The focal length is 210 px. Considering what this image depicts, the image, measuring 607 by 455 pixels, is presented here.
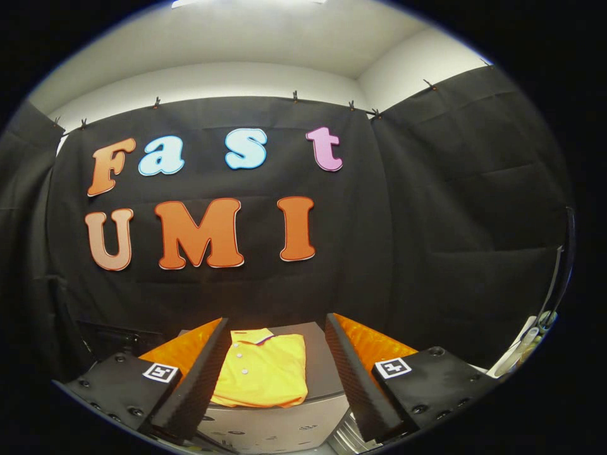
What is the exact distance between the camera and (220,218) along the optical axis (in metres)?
0.820

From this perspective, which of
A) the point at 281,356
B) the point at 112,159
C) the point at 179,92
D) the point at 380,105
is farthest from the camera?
the point at 380,105

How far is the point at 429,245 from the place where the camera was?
0.877 metres

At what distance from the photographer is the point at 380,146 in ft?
3.722

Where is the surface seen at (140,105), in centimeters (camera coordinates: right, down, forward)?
(-97.5, -91.6, 76.0)

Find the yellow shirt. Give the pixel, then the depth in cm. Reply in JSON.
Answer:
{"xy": [263, 370], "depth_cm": 27.1}

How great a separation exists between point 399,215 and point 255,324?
0.967m

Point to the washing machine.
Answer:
(272, 423)

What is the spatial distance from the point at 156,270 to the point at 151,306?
0.223m

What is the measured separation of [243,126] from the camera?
922 mm

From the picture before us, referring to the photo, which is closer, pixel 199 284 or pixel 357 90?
pixel 199 284

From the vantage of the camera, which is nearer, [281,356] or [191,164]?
[281,356]

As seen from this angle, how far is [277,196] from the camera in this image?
2.997 ft

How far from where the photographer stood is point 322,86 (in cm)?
121.0

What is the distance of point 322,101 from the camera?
1.164m

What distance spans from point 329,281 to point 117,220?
1.069 meters

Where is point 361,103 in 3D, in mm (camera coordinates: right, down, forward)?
(486, -1106, 1294)

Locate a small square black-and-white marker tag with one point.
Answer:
[161, 372]

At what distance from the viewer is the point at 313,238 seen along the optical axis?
954mm

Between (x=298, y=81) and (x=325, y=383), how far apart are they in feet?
5.834
